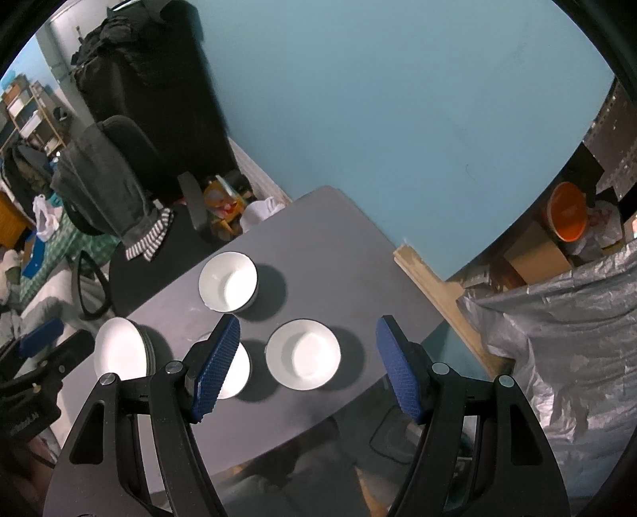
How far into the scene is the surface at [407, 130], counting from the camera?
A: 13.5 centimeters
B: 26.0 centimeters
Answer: B: 26.0 centimeters
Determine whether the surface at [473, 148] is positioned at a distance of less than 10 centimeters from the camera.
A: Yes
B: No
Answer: B: No
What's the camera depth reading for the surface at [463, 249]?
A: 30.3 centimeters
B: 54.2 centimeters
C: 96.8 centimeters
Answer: A: 30.3 centimeters
